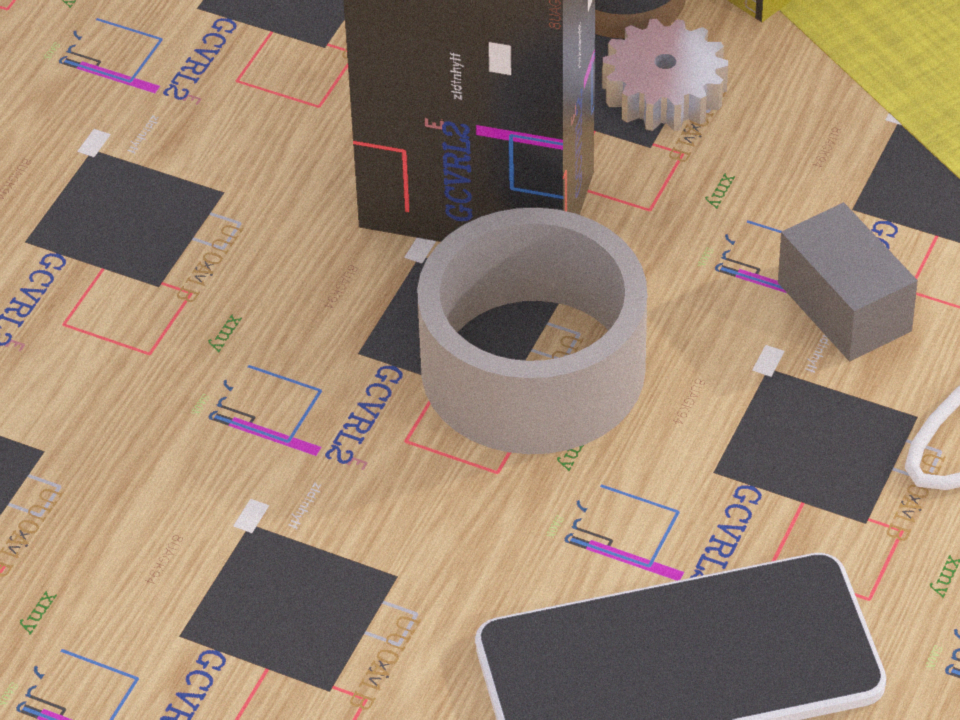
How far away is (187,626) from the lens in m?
1.352

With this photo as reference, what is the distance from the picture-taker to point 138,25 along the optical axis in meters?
1.580

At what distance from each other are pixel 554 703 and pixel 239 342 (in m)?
0.234

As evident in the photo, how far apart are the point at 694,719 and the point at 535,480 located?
0.455 ft

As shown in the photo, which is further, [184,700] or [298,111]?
[298,111]

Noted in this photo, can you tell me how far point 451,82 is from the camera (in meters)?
1.409

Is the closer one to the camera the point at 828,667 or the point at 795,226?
the point at 828,667

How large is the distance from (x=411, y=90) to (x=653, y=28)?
17.2 cm

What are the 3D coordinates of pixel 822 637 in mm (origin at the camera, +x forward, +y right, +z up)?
(1332, 133, -108)

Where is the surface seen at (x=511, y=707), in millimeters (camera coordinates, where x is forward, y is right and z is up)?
(1313, 12, -133)

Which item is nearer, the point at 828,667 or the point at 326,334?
the point at 828,667

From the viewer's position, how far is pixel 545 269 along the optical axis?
1.447 meters

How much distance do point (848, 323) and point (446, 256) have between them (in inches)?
6.66

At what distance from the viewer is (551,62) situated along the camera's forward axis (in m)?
1.386

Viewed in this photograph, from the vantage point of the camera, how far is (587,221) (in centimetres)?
142.6

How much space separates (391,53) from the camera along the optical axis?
1.406 m

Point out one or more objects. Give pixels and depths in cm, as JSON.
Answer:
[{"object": "phone", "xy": [690, 650], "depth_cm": 132.9}, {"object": "block", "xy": [847, 281], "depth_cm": 142.3}]

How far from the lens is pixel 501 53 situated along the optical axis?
138.9 centimetres
